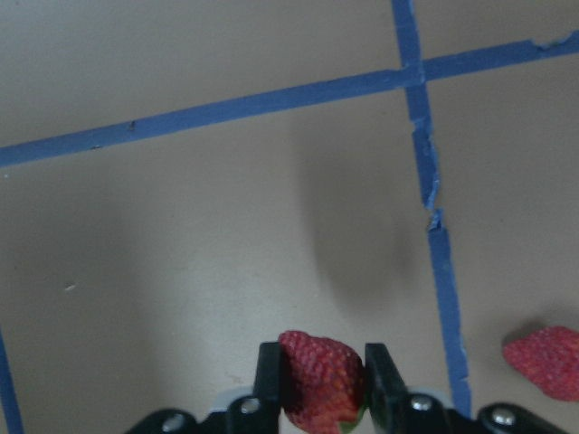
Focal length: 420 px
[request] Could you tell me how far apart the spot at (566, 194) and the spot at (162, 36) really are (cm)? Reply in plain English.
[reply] Somewhere around 20.4cm.
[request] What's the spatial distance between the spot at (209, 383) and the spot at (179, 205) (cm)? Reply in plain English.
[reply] roughly 9.2cm
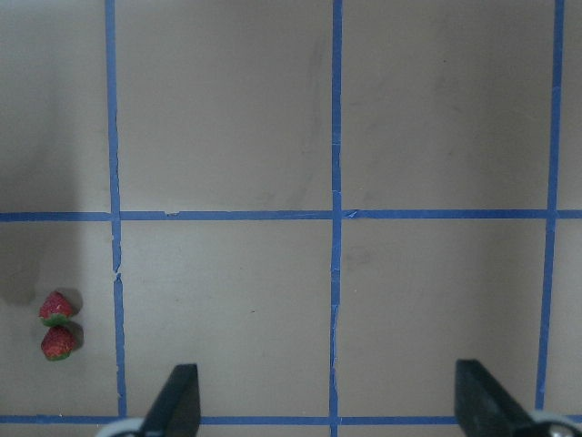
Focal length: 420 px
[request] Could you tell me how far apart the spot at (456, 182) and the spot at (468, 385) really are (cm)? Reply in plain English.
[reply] Somewhere around 35.9cm.
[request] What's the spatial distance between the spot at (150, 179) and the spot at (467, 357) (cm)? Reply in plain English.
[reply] roughly 40.5cm
